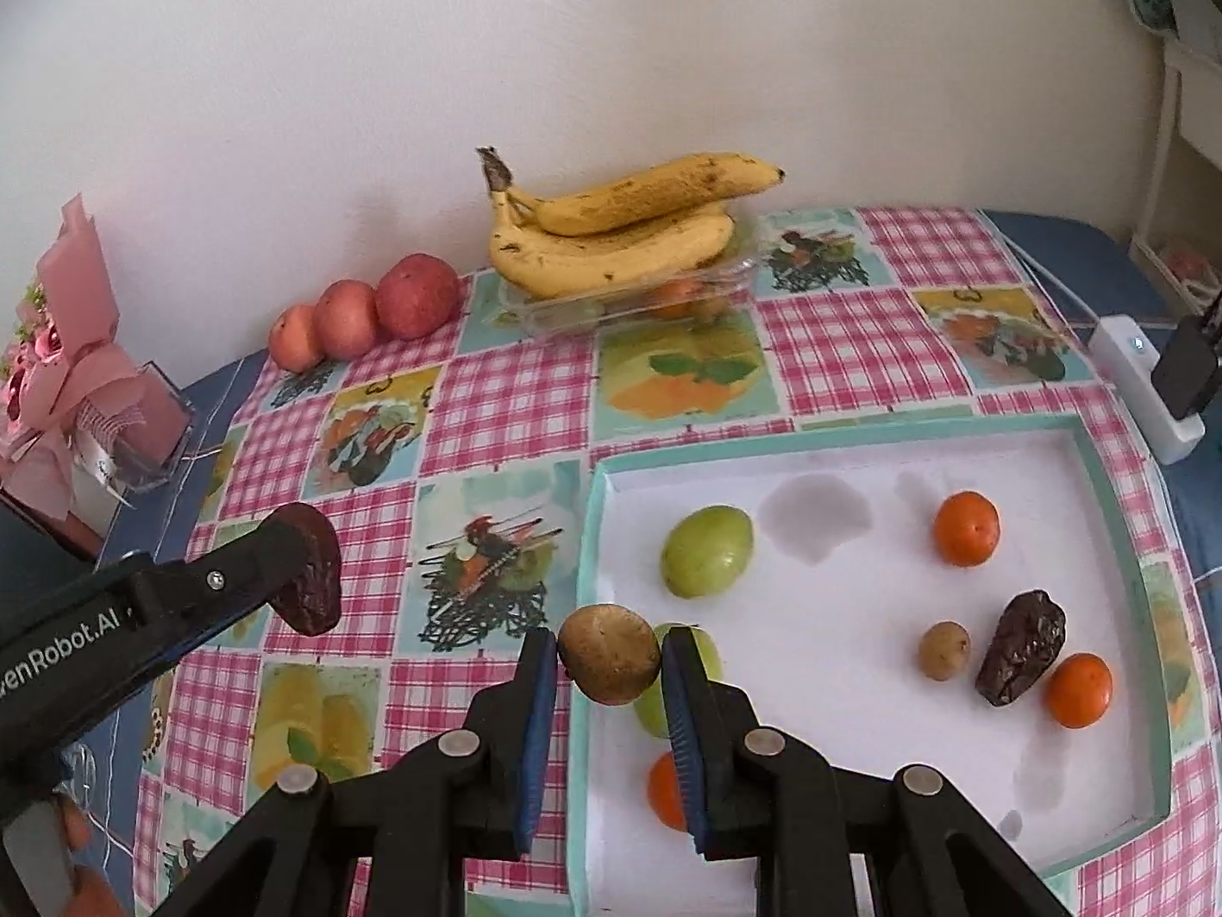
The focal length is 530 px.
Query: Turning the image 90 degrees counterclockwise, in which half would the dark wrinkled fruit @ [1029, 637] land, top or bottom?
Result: Top
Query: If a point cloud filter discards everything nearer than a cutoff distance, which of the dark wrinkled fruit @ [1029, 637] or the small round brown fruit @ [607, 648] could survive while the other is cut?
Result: The dark wrinkled fruit
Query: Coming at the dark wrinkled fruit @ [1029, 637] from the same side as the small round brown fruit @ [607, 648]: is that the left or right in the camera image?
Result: Left
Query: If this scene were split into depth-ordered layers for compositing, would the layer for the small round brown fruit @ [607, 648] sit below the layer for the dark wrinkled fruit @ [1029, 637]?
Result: No
